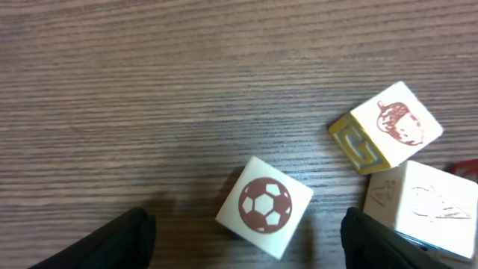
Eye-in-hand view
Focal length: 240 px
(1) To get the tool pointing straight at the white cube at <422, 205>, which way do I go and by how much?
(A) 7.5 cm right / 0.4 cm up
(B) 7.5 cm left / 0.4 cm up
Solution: A
